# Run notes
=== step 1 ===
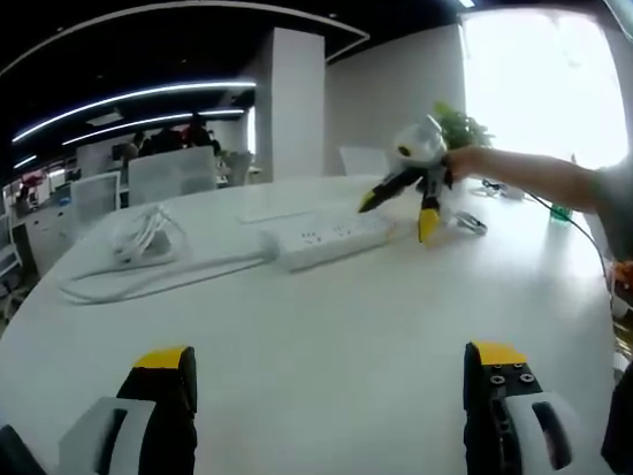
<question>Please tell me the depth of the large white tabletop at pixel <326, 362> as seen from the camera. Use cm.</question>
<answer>14.5</answer>
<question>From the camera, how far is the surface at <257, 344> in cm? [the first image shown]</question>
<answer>16.1</answer>
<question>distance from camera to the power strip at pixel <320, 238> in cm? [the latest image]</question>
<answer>29.2</answer>
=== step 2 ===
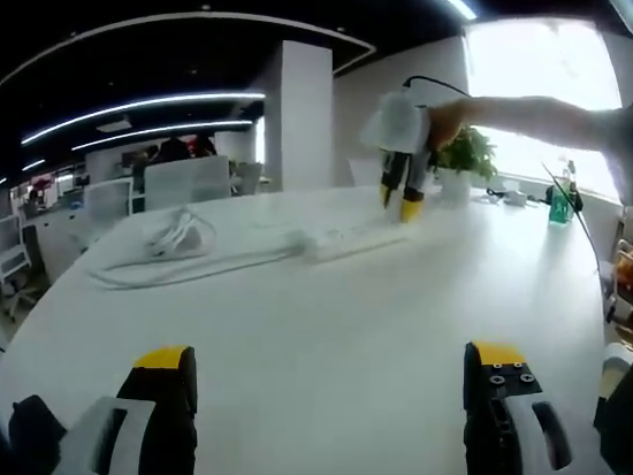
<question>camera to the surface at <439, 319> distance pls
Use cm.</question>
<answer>18.1</answer>
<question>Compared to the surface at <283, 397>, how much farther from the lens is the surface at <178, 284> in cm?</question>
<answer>12.5</answer>
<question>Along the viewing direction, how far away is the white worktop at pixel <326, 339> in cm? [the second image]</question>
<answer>17.0</answer>
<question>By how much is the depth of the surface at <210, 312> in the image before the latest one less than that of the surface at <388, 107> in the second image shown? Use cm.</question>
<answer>9.1</answer>
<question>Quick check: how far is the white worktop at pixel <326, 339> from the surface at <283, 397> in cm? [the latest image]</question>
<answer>6.0</answer>
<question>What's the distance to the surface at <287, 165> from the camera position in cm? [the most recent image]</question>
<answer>274.1</answer>
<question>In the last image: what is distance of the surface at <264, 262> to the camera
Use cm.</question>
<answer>30.6</answer>
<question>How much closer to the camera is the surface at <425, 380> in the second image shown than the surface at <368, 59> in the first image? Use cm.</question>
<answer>228.7</answer>
